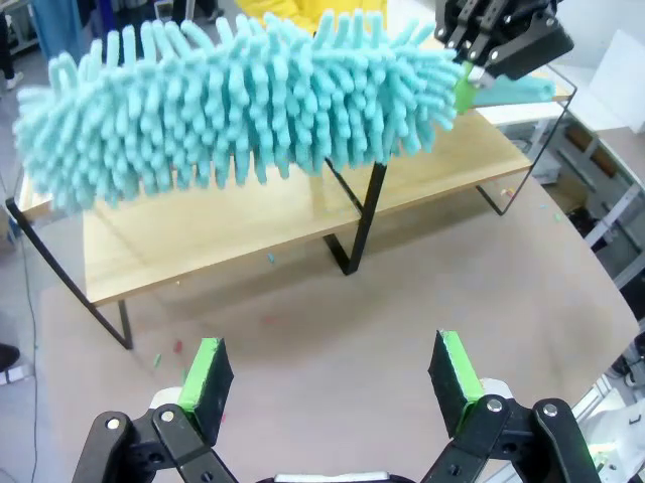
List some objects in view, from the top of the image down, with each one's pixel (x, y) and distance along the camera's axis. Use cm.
cardboard box: [568, 192]; 201.1 cm
wooden shelf: [144, 244]; 46.4 cm

